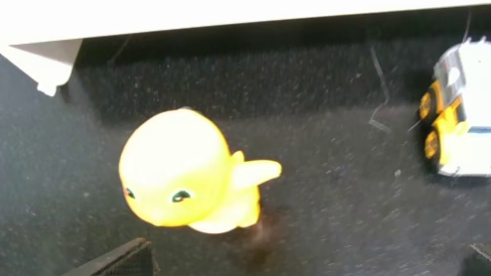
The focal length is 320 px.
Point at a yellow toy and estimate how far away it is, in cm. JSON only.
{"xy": [191, 183], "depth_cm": 17.2}
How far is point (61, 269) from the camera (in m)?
0.29
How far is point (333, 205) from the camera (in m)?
0.29
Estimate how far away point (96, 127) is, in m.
0.36
